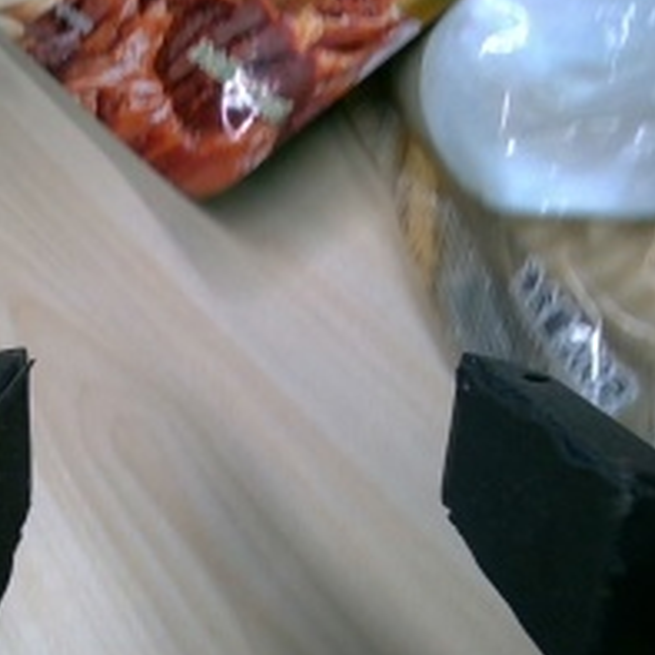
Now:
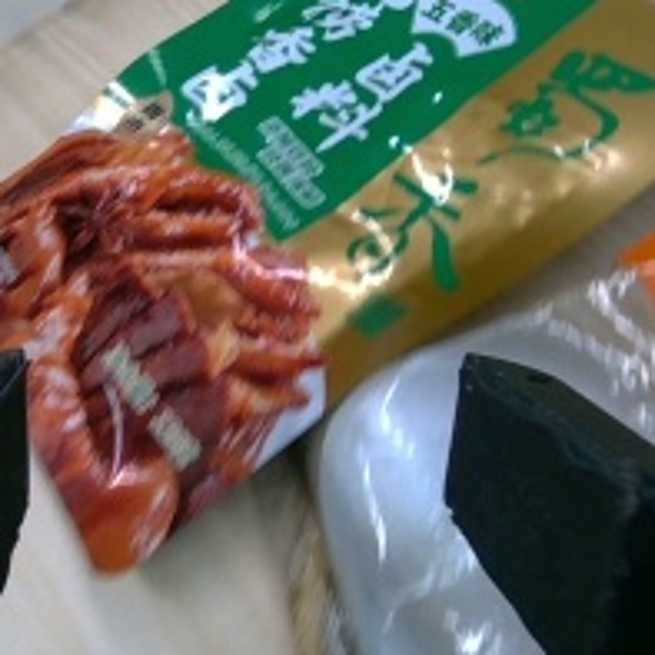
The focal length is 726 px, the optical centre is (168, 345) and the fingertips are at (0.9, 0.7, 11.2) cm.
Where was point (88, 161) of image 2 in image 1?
out of view
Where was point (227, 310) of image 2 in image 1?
out of view
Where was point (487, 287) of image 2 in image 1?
out of view
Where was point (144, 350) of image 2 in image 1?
[229, 39]
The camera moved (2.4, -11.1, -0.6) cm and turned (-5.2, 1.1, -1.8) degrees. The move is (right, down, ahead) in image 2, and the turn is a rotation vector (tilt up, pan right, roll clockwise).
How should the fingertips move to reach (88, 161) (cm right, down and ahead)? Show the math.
Same point in image 1: out of view, so can't triangulate
Estimated depth ≈ 25.4 cm
Right of the camera = (x - centre x) * depth / focal length = (88 - 168) * 25.4 / 726 = -2.8 cm
Down from the camera = (y - centre y) * depth / focal length = (161 - 345) * 25.4 / 726 = -6.4 cm
From the fingertips = (right, down, depth) - fingertips = (-2.8, -6.4, 25.4) - (0.9, 0.7, 11.2) = (-3.7, -7.1, 14.2) cm
Would closing now pinch that exact spot? no
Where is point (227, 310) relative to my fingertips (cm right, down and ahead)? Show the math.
Same point in image 1: out of view, so can't triangulate
Estimated depth ≈ 21.2 cm
Right of the camera = (x - centre x) * depth / focal length = (227 - 168) * 21.2 / 726 = 1.7 cm
Down from the camera = (y - centre y) * depth / focal length = (310 - 345) * 21.2 / 726 = -1.0 cm
From the fingertips = (right, down, depth) - fingertips = (1.7, -1.0, 21.2) - (0.9, 0.7, 11.2) = (0.8, -1.7, 10.0) cm
Would closing now pinch that exact spot? no
